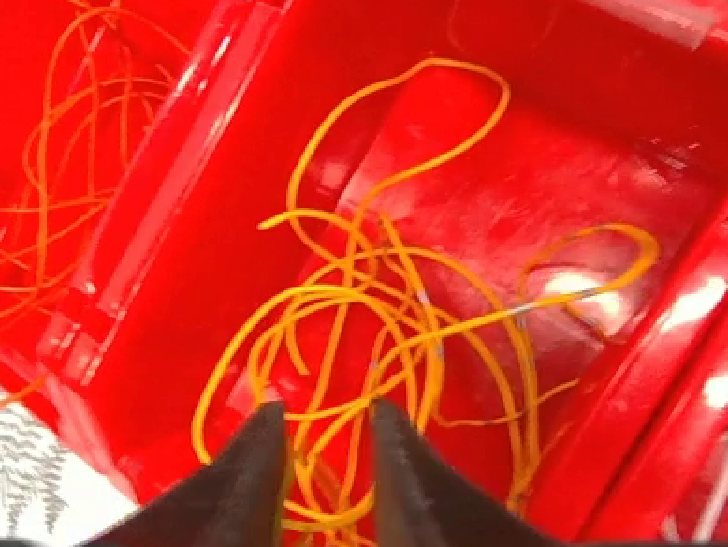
**Question:** Find the distance between pixel <466, 248> and the camera. (in cm) Just the number.
**Answer:** 22.7

**Question:** Compute the depth of pixel <371, 109> in camera coordinates. (in cm) Just the number.
**Answer:** 22.4

**Question:** So how far is pixel <49, 229> from pixel <34, 332>? (in cm) Just the number.
**Answer:** 4.9

**Question:** Tell me the distance from the camera to pixel <34, 332>. (in cm) Just the number.
**Answer:** 24.3

